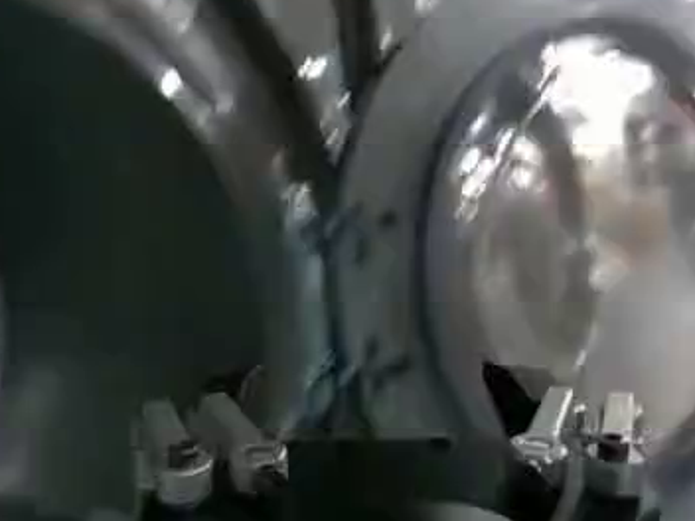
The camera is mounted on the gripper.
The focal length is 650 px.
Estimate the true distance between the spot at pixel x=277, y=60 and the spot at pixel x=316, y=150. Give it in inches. Straight line: 3.1 in.
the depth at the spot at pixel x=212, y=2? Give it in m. The spot at pixel x=212, y=2 sits about 0.440 m away.
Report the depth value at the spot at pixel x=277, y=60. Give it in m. Its depth is about 0.482 m.
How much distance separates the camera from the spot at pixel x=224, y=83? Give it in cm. Around 45.5 cm.
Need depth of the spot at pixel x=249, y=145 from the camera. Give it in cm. I'd say 47.3 cm.
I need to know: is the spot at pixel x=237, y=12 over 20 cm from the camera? yep
